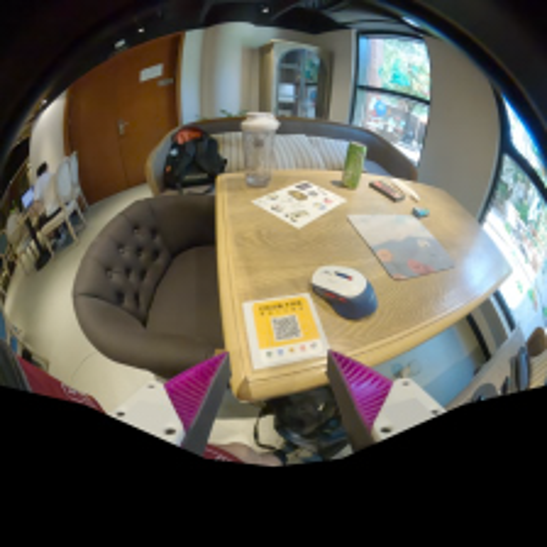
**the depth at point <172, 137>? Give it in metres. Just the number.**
1.22

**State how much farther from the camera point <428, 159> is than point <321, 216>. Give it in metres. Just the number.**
0.76

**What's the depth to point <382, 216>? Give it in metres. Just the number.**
0.52

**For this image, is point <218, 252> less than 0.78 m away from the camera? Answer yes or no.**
yes

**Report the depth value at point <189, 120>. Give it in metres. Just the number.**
2.20

